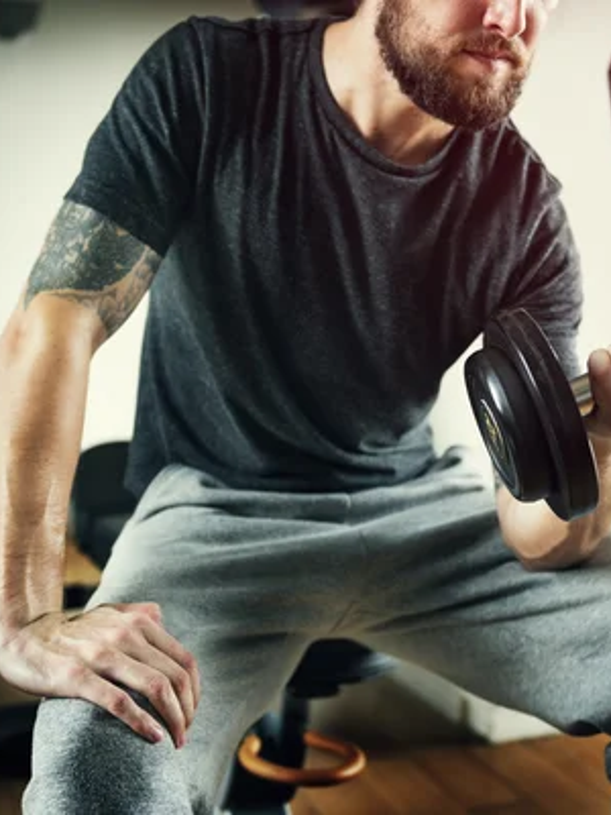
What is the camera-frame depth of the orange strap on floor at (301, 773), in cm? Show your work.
Opposite edges: (238, 758), (367, 758)
Actual size parallel to the image plane ≈ 18.7 cm
Size in pixels = 367 − 238 = 129 px
Focal length ≈ 1040 px
Depth = focal length × actual size ÷ size in pixels = 1040 × 18.7 ÷ 129 = 150.8 cm
